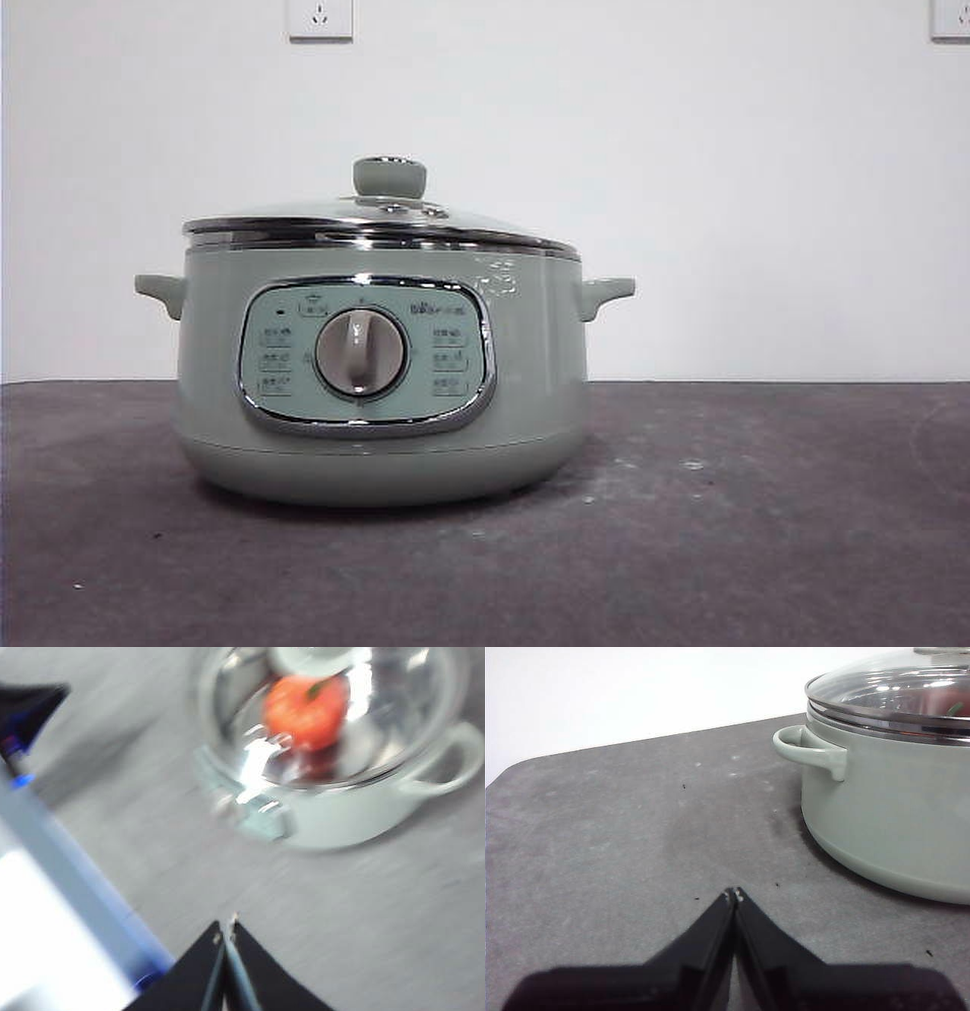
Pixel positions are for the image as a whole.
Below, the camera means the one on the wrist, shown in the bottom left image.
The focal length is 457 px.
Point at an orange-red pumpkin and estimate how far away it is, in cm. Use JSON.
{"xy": [304, 711], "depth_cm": 43.5}
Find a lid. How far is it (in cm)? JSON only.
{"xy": [401, 662], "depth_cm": 46.0}
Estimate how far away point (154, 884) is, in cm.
51.8
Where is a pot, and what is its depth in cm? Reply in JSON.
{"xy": [341, 820], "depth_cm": 40.7}
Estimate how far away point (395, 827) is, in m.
0.485
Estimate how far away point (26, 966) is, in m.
0.503
